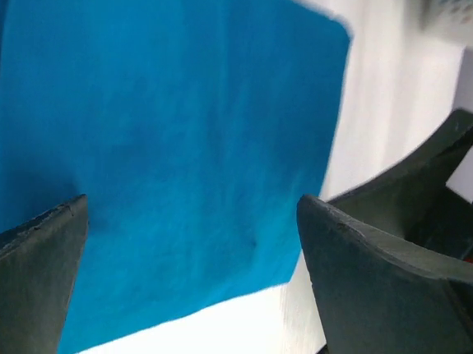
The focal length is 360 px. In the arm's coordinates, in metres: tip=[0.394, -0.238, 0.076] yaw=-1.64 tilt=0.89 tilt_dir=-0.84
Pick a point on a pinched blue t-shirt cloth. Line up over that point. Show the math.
Pinched blue t-shirt cloth: at (153, 74)
Going straight down, the gripper lands at: (135, 176)
Gap right in the image ≈ 0.013 m
Gap up in the image ≈ 0.051 m
Image right, in the arm's axes = (cos(yaw), sin(yaw)) = (cos(-1.64), sin(-1.64)) = (-0.069, -0.998)
Image up, in the arm's axes = (-sin(yaw), cos(yaw)) = (0.998, -0.069)
Move = gap right * image right + gap up * image up = 0.013 * (-0.069, -0.998) + 0.051 * (0.998, -0.069) = (0.050, -0.016) m
Goal = tip + move = (0.394, -0.238) + (0.050, -0.016) = (0.444, -0.254) m
Distance to move = sqrt(0.050^2 + (-0.016)^2) = 0.052 m
Lined up to begin with (within 0.02 m)? 0.052 >= 0.02, so no
